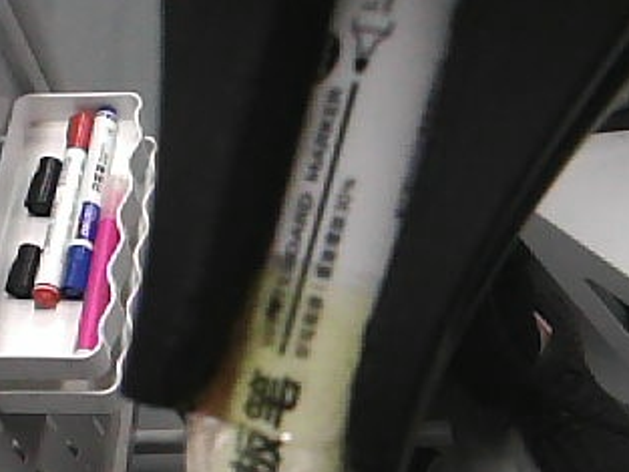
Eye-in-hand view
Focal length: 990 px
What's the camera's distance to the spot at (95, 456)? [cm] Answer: 78.3 cm
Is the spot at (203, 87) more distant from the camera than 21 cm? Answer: no
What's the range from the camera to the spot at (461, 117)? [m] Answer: 0.102 m
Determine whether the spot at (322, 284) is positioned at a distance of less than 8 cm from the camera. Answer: no
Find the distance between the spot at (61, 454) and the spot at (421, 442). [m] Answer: 0.556 m
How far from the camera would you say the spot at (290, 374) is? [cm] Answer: 10.5 cm
